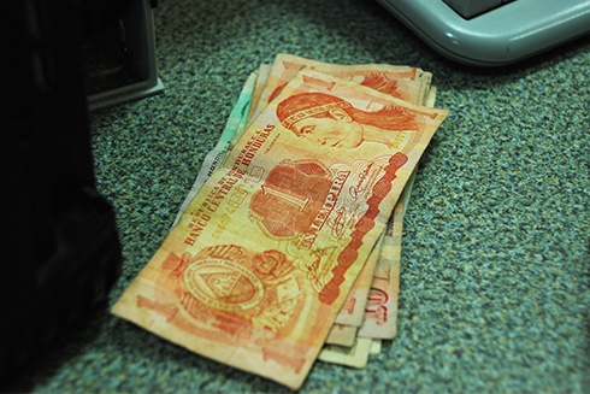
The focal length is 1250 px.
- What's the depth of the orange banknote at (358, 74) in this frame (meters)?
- approx. 0.563 meters
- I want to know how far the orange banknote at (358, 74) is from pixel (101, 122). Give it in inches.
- approx. 4.6 inches
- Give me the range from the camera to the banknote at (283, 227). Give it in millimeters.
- approx. 492 millimeters
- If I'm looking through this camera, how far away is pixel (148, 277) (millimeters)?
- approx. 471 millimeters
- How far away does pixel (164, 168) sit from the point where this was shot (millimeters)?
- approx. 522 millimeters
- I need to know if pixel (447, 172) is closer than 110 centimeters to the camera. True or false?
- true
